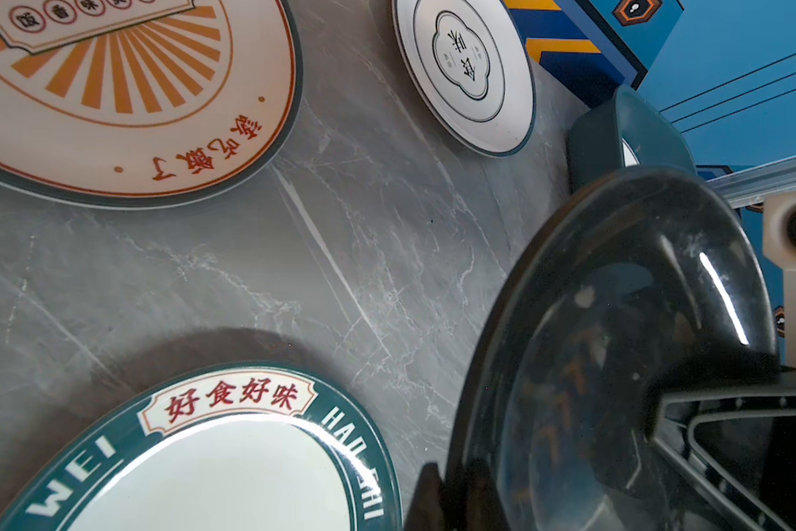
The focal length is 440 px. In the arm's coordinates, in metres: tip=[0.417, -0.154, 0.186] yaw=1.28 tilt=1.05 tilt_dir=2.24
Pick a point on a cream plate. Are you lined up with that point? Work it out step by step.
Cream plate: pixel (460, 42)
Spot straight below the gripper: (210, 438)
Error right in the picture ≈ 0.158 m
Error up in the picture ≈ 0.302 m
Picture right, in the arm's axes = (cos(yaw), sin(yaw)) = (cos(1.28), sin(1.28)) = (0.287, 0.958)
Picture up, in the arm's axes = (-sin(yaw), cos(yaw)) = (-0.958, 0.287)
Move = error right × picture right + error up × picture up = 0.158 × (0.287, 0.958) + 0.302 × (-0.958, 0.287) = (-0.244, 0.238) m
New position = tip + move = (0.417, -0.154) + (-0.244, 0.238) = (0.173, 0.084) m
Length of the move = √((-0.244)² + 0.238²) = 0.341 m
Lined up (within 0.02 m)? 0.341 ≥ 0.02, so no
